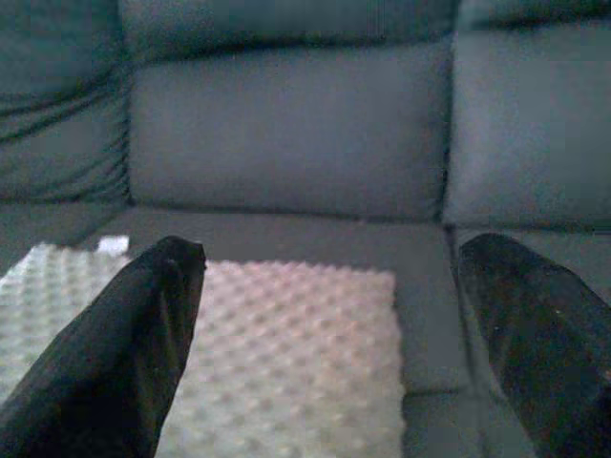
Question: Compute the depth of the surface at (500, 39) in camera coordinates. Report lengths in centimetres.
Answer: 52.7

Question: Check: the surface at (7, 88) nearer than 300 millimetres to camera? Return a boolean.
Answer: false

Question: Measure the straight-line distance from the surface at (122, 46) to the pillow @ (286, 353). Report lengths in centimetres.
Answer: 62.8

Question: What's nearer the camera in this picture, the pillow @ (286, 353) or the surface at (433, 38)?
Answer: pillow @ (286, 353)

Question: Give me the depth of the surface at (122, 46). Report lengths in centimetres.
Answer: 66.5

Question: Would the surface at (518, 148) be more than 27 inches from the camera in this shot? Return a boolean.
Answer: false

